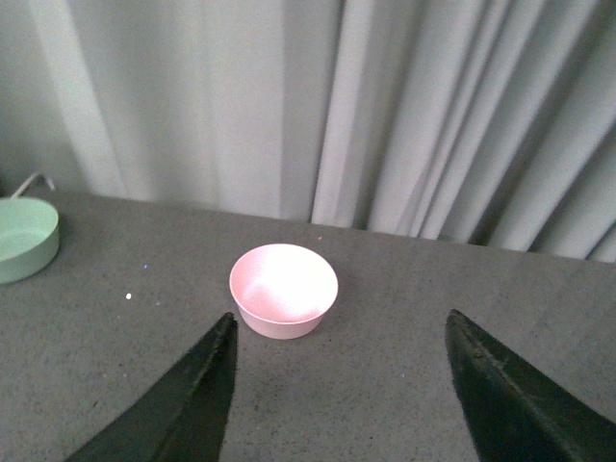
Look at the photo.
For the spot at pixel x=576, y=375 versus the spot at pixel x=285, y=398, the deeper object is the spot at pixel x=576, y=375.
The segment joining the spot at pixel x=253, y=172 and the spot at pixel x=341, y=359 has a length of 28.8 cm.
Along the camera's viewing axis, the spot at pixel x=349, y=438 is 34.7 cm out.
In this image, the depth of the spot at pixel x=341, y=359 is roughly 41.2 cm.
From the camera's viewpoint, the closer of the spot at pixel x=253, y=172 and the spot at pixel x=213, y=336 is the spot at pixel x=213, y=336.
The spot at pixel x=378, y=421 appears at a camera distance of 36.2 cm.
